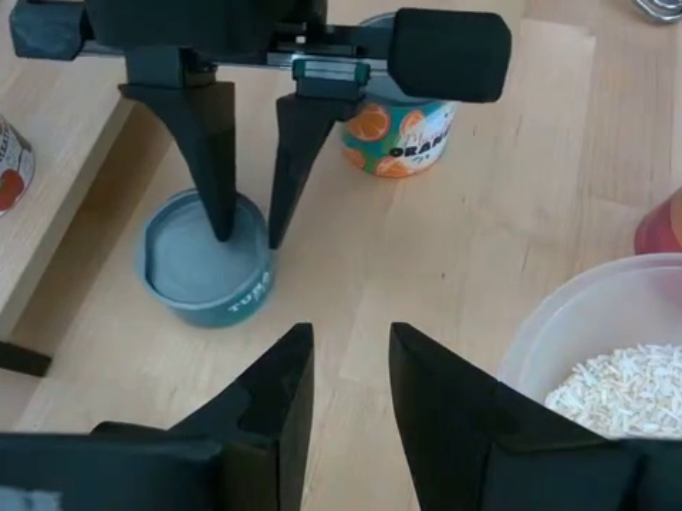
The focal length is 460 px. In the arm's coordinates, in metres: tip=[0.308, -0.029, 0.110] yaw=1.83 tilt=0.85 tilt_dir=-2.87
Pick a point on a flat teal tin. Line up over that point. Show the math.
Flat teal tin: pixel (203, 266)
Going straight down, the gripper lands at: (335, 422)
Offset right in the picture: about -0.060 m
Offset up in the picture: about 0.066 m
Picture right, in the arm's axes = (cos(yaw), sin(yaw)) = (cos(1.83), sin(1.83)) = (-0.256, 0.967)
Picture up, in the arm's axes = (-sin(yaw), cos(yaw)) = (-0.967, -0.256)
Move = offset right * picture right + offset up * picture up = -0.060 * (-0.256, 0.967) + 0.066 * (-0.967, -0.256) = (-0.048, -0.075) m
Target = tip + move = (0.308, -0.029) + (-0.048, -0.075) = (0.260, -0.104) m
Length of the move = sqrt((-0.048)^2 + (-0.075)^2) = 0.089 m
Already lined up (within 0.02 m)? 0.089 >= 0.02, so no
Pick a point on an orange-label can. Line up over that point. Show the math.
Orange-label can: pixel (395, 135)
Going straight down, the gripper lands at: (335, 422)
Offset right in the picture: about 0.034 m
Offset up in the picture: about 0.130 m
Picture right, in the arm's axes = (cos(yaw), sin(yaw)) = (cos(1.83), sin(1.83)) = (-0.256, 0.967)
Picture up, in the arm's axes = (-sin(yaw), cos(yaw)) = (-0.967, -0.256)
Move = offset right * picture right + offset up * picture up = 0.034 * (-0.256, 0.967) + 0.130 * (-0.967, -0.256) = (-0.134, 0.000) m
Target = tip + move = (0.308, -0.029) + (-0.134, 0.000) = (0.174, -0.029) m
Length of the move = sqrt((-0.134)^2 + 0.000^2) = 0.134 m
Already lined up (within 0.02 m)? 0.134 >= 0.02, so no
